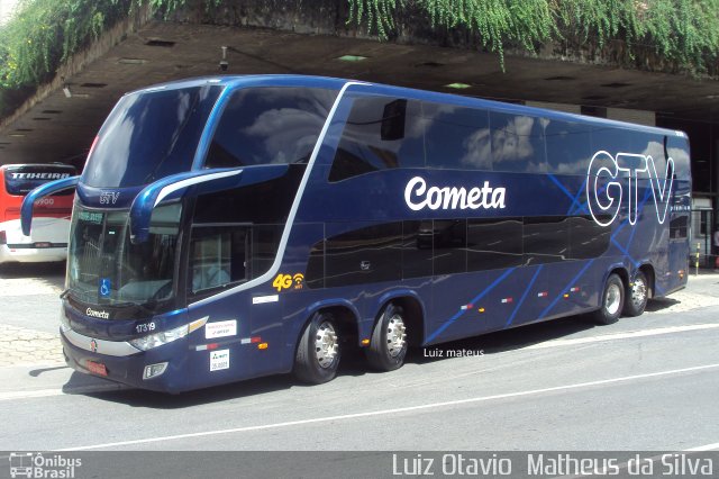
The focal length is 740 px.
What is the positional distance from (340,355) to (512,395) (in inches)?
115

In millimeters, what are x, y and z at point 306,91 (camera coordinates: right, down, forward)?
(-691, -1912, 9641)

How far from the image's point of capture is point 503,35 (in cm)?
1495

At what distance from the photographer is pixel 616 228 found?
1554 centimetres

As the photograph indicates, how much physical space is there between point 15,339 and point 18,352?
106 centimetres

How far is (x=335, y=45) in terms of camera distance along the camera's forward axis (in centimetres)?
1431

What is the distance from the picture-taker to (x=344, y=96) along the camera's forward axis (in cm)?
1003

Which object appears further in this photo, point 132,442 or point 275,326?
point 275,326

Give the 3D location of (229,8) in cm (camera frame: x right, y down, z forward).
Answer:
(-220, -392, 1265)

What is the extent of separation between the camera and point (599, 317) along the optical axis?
15859mm

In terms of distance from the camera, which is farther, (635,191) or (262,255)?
(635,191)

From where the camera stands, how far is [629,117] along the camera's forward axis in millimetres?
24422

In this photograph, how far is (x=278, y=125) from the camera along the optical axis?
367 inches

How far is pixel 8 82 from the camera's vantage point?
2077 cm

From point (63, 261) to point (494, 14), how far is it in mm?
16407

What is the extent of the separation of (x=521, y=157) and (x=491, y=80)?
240 inches

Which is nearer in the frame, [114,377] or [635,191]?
[114,377]

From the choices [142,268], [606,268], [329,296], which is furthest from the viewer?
[606,268]

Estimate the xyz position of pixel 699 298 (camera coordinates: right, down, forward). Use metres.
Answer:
(9.23, 1.60, 20.23)

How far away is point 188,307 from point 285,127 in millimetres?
2606

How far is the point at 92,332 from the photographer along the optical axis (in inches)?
343

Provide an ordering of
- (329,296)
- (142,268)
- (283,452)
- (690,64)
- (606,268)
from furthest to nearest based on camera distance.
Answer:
1. (690,64)
2. (606,268)
3. (329,296)
4. (142,268)
5. (283,452)

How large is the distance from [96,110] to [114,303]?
647 inches
